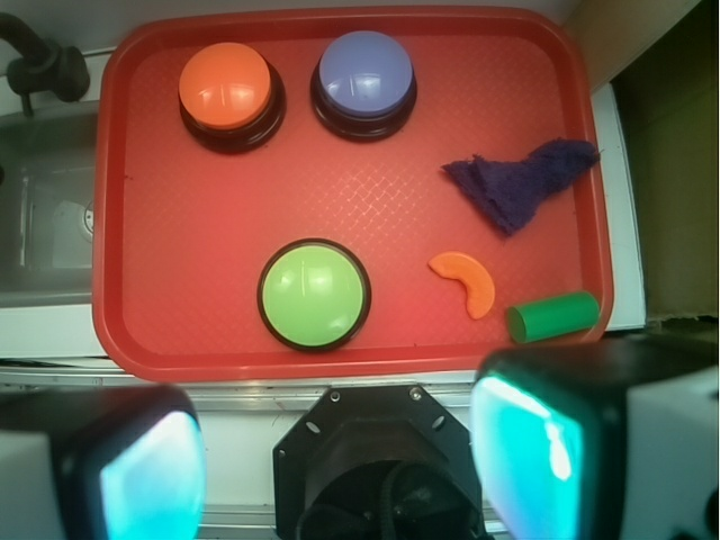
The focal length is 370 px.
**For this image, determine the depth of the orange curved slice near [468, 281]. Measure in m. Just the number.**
0.291

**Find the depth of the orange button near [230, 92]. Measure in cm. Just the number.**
27.7

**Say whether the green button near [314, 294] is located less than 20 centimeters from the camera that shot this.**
No.

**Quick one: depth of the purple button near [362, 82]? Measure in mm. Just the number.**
275

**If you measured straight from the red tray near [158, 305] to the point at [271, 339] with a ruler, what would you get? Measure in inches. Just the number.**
3.8

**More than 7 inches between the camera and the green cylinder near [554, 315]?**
Yes.

